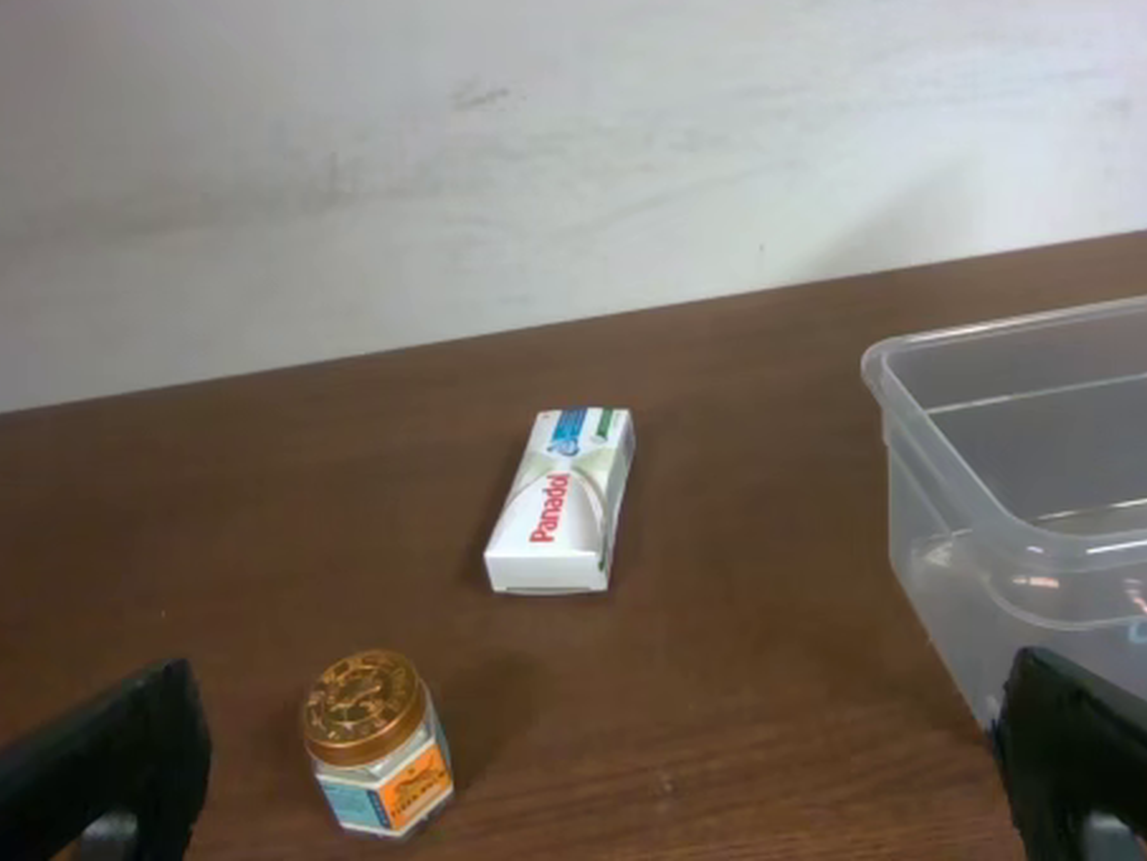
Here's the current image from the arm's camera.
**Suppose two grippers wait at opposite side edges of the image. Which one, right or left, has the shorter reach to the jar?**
left

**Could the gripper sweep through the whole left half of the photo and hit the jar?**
yes

